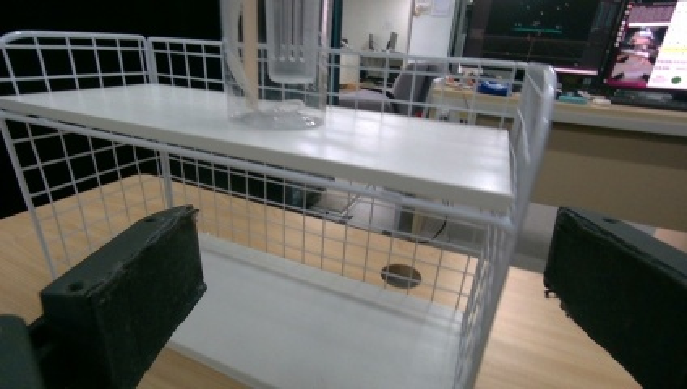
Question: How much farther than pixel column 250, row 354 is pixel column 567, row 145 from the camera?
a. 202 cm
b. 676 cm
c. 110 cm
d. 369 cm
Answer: c. 110 cm

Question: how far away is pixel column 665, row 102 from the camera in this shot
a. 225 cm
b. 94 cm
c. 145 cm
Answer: c. 145 cm

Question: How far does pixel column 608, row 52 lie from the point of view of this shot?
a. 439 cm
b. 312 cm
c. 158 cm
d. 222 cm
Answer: c. 158 cm

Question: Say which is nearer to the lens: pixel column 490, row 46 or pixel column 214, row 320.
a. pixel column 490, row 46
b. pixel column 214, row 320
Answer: b. pixel column 214, row 320

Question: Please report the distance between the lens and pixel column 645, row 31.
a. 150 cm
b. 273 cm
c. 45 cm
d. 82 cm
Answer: a. 150 cm

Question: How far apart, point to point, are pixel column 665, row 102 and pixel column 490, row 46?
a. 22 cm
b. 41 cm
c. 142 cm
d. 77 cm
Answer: d. 77 cm

